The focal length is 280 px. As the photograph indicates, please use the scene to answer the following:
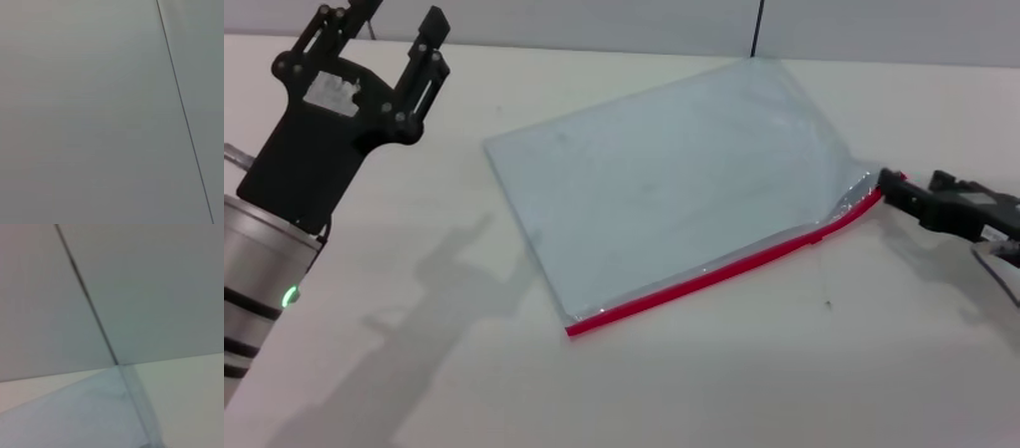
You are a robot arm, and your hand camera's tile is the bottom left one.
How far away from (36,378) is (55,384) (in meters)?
0.052

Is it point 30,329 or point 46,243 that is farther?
point 30,329

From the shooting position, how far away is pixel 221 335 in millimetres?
340

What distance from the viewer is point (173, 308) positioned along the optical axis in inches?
13.10

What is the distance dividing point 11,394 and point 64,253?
283mm

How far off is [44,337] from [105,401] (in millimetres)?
133

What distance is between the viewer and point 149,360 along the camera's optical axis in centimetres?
40.6

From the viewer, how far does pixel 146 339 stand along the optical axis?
38.0 centimetres

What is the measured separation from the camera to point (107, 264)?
1.026 ft

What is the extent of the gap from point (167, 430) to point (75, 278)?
20.1 centimetres

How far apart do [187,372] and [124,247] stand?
180 mm

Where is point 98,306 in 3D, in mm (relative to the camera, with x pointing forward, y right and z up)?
(358, -17, 37)

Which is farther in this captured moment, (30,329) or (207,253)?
(30,329)

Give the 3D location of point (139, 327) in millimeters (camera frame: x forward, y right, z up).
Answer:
(368, 36, 11)

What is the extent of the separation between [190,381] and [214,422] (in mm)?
69

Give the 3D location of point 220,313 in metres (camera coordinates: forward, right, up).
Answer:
(0.321, 0.124, 0.025)

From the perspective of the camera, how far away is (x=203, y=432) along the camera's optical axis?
0.945ft

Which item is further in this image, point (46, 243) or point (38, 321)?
point (38, 321)

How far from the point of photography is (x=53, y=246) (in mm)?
316

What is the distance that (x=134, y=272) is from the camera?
311 mm

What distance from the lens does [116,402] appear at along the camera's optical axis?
0.376m
